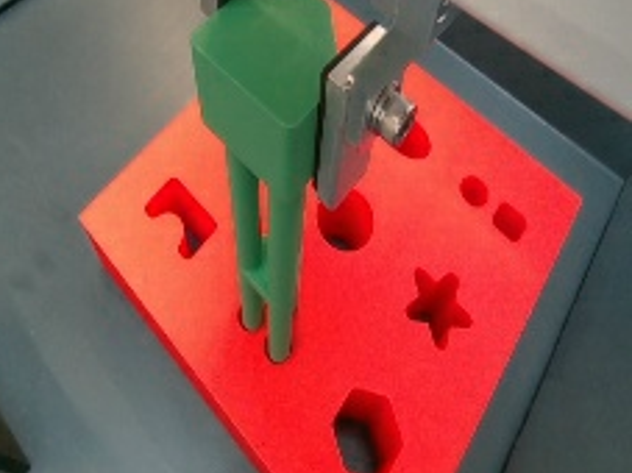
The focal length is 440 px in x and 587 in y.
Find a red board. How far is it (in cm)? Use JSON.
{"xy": [407, 335], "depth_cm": 24.3}
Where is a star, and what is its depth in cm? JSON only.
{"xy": [435, 304], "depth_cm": 27.8}
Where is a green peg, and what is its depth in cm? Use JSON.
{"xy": [260, 62], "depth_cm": 13.1}
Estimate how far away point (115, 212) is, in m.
0.27
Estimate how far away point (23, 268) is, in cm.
30.9
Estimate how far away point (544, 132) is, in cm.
36.7
